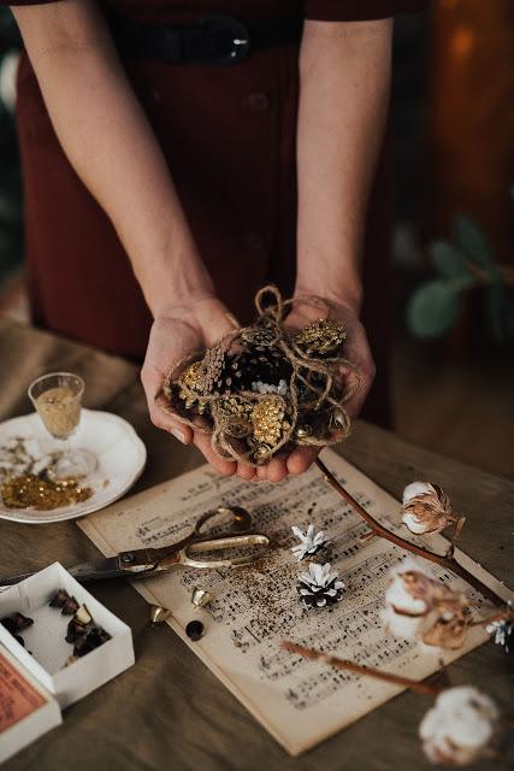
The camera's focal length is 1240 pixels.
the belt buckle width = 49 millimeters
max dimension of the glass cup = 100 millimeters
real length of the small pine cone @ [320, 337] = 45 millimeters
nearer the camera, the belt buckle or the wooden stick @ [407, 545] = The wooden stick
